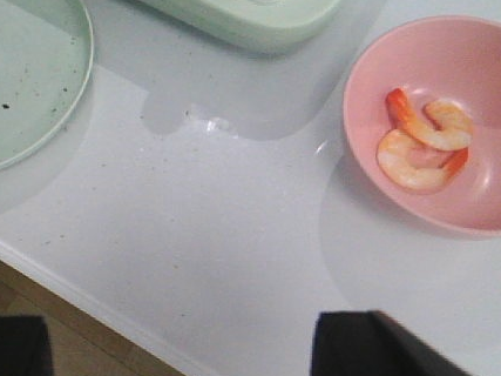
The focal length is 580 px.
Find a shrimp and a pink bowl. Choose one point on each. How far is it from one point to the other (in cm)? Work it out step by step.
Shrimp: pixel (449, 134), depth ≈ 35.2 cm
Pink bowl: pixel (475, 61), depth ≈ 35.0 cm
Gap across the image ≈ 4.6 cm
Depth gap = 35.2 - 35.0 = 0.2 cm
Total distance = √(gap across the image² + depth gap²) = √(4.6² + 0.2²) = 4.6 cm
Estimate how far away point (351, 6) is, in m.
0.417
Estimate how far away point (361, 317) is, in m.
0.106
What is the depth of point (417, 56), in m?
0.353
